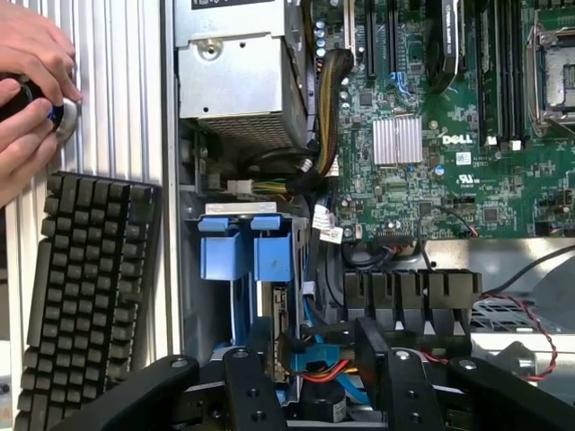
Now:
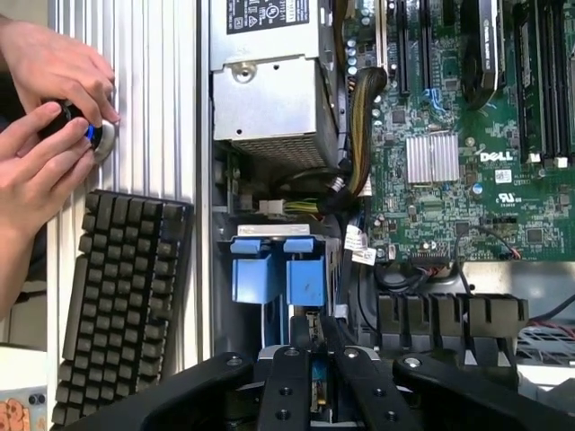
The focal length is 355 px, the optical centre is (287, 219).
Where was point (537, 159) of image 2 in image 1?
[494, 142]
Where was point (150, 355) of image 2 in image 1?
[120, 338]
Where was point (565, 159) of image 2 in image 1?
[519, 142]
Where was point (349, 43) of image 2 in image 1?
[318, 24]
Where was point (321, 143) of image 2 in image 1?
[288, 123]
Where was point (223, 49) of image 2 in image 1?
[188, 25]
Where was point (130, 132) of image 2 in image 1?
[94, 111]
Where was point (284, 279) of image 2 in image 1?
[252, 256]
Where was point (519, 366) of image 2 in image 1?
[472, 334]
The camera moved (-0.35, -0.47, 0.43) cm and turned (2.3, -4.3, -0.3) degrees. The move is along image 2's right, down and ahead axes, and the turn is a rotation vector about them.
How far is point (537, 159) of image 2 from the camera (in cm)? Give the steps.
Same point in image 1: (494, 142)
Lens distortion: small
Corrected for the turn = (494, 142) rotated by (-2.3, 4.3, 0.3) degrees = (530, 155)
Shift in x = 530 − 537 = -7 px, too small to triangulate
Depth by eye ≈ 29.0 cm
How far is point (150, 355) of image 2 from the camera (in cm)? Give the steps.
Same point in image 1: (120, 338)
Lens distortion: small
Corrected for the turn = (120, 338) rotated by (-2.3, 4.3, 0.3) degrees = (149, 349)
Shift in y = 349 − 355 = -6 px, too small to triangulate
Depth by eye ≈ 36.4 cm
